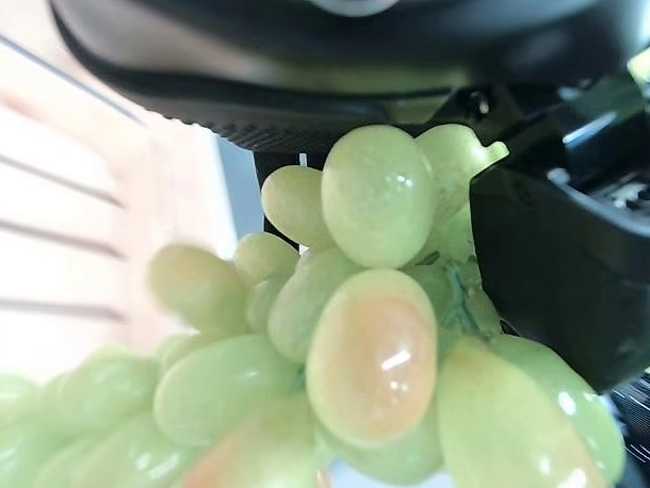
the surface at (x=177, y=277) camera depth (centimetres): 8.8
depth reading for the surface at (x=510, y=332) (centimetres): 7.6
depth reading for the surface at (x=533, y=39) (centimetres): 4.2
